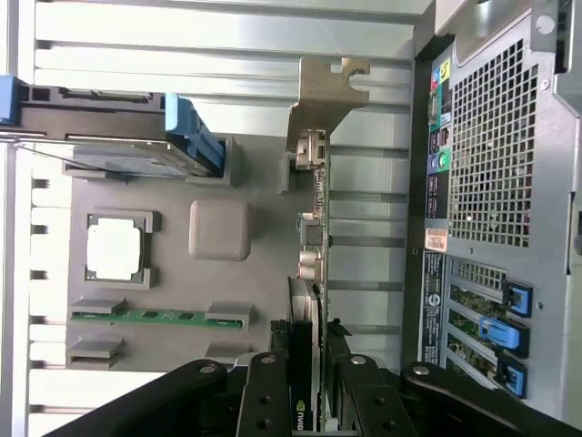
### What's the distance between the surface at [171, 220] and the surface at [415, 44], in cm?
The surface at [171, 220] and the surface at [415, 44] are 25.7 cm apart.

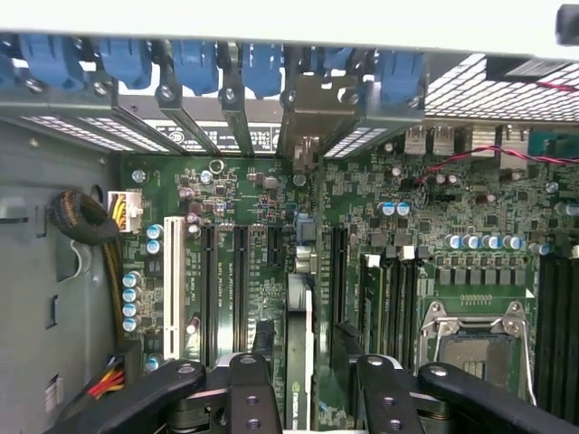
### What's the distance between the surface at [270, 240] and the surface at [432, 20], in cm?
The surface at [270, 240] and the surface at [432, 20] are 16.4 cm apart.

